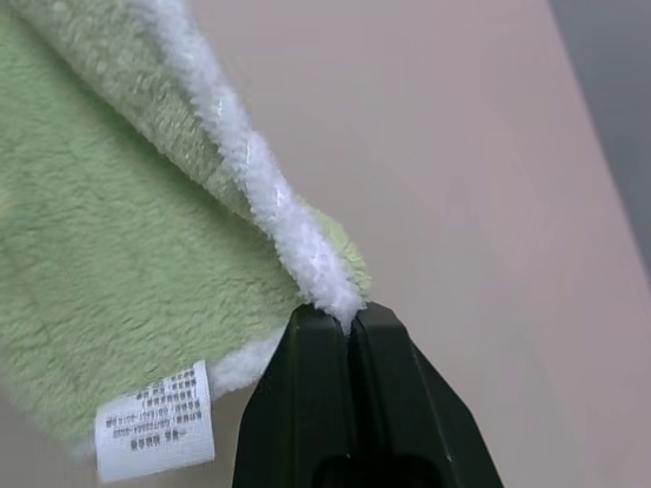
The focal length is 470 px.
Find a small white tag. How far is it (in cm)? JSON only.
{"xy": [152, 430], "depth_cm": 9.5}
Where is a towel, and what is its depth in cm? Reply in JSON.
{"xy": [115, 236], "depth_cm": 10.7}
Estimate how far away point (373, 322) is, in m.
0.079
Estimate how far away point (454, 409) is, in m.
0.067
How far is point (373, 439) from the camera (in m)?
0.063
